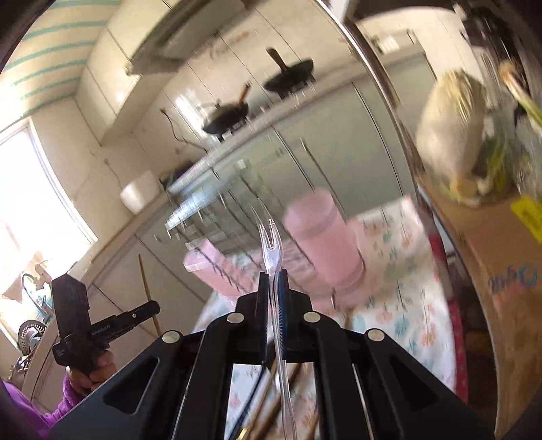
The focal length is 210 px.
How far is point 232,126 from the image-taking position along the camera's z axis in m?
1.12

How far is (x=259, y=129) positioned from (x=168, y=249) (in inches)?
31.59

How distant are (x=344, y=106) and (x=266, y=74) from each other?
0.76 m

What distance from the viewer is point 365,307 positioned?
25.9 cm

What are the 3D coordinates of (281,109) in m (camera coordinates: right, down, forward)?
(0.039, -0.471, 0.767)

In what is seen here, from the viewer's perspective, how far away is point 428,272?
219 millimetres

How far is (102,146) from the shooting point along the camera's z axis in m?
1.27

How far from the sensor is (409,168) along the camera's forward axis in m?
0.38

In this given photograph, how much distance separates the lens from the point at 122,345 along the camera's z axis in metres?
0.64

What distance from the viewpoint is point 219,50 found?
106.3 cm

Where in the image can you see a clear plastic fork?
(273, 259)

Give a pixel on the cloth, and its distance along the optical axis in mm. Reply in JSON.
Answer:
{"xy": [406, 288], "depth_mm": 234}

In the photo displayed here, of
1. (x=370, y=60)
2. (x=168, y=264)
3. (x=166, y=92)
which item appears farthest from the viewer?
(x=166, y=92)

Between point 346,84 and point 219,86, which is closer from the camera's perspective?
point 346,84

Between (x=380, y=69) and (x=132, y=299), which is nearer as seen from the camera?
(x=380, y=69)

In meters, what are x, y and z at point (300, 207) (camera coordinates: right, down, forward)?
(0.032, -0.018, 0.233)

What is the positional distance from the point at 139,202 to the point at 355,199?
138.2 cm

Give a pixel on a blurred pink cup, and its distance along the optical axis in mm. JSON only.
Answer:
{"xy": [321, 244], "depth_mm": 218}

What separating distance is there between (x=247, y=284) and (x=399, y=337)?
0.847 ft

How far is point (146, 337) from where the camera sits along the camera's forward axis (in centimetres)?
76.5
